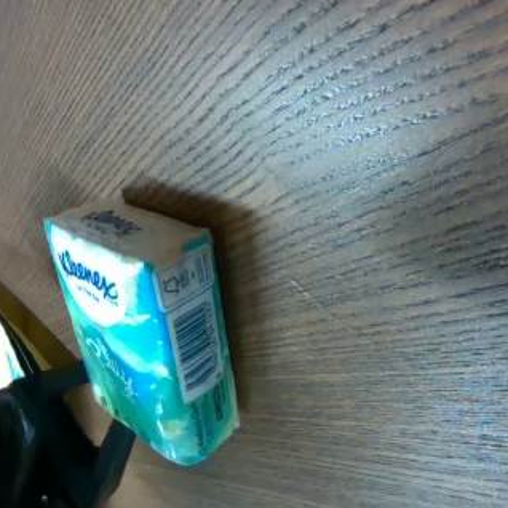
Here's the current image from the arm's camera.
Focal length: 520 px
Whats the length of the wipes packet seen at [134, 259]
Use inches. 3.1
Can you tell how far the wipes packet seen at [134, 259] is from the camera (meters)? 0.123
